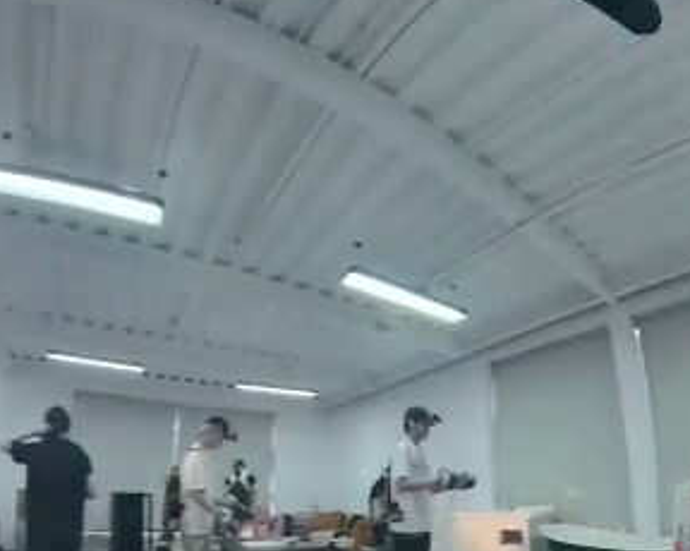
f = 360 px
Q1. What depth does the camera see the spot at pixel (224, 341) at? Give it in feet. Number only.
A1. 15.6

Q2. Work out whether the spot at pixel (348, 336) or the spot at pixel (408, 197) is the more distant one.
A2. spot at pixel (348, 336)

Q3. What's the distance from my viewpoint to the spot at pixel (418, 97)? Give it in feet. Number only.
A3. 6.4

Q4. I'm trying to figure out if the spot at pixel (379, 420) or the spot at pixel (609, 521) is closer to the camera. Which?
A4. spot at pixel (609, 521)

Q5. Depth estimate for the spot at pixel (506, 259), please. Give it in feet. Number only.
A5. 9.9

